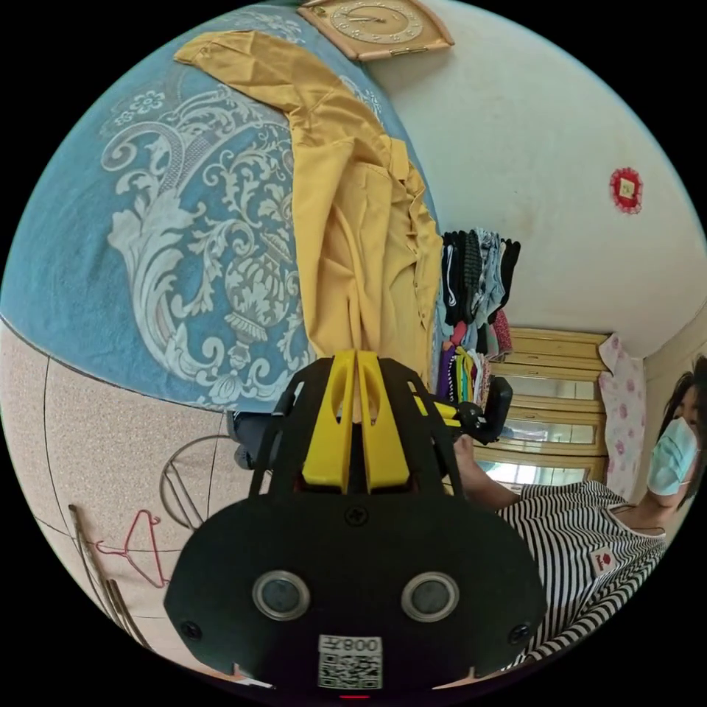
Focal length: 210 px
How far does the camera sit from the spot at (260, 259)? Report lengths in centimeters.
Roughly 18.6 centimeters from the viewpoint.
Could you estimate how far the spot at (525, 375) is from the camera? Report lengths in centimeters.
About 153.1 centimeters.
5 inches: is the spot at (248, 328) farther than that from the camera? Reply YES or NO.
YES.
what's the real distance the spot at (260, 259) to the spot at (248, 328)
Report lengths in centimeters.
Straight line: 7.3 centimeters.
